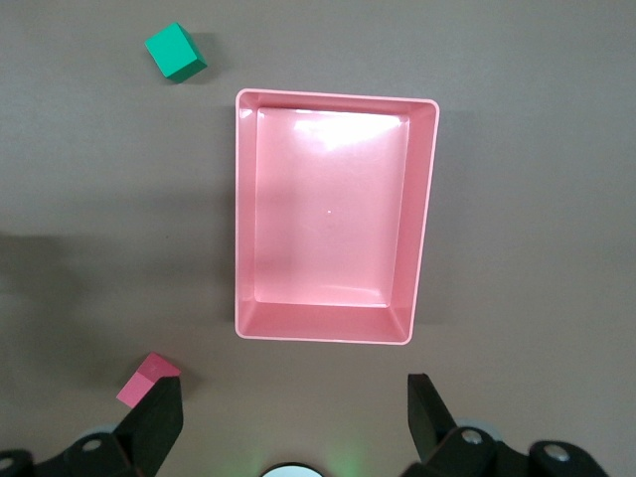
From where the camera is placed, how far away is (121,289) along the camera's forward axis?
0.610m

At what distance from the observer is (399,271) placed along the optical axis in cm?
58.0

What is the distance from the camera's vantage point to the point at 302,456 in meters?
0.693

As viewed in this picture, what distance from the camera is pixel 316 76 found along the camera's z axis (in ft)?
1.752

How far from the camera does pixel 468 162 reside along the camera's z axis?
56.5 centimetres

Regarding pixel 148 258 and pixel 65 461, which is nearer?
pixel 65 461

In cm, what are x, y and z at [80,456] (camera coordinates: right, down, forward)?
(-6.2, 5.6, 9.8)

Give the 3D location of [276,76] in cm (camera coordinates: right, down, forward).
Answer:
(-6.1, -22.9, 53.4)

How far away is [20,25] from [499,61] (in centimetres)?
65.3

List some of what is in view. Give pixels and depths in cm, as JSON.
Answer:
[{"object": "pink tray", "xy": [249, 220], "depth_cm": 55.0}]

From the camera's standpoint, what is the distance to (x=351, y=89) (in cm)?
53.9

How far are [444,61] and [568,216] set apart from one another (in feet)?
0.993

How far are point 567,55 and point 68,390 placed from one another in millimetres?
941

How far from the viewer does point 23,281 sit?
605 mm

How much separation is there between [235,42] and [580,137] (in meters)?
0.513

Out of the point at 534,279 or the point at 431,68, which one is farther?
the point at 534,279

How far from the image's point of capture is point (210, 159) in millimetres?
561

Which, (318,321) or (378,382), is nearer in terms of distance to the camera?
(318,321)
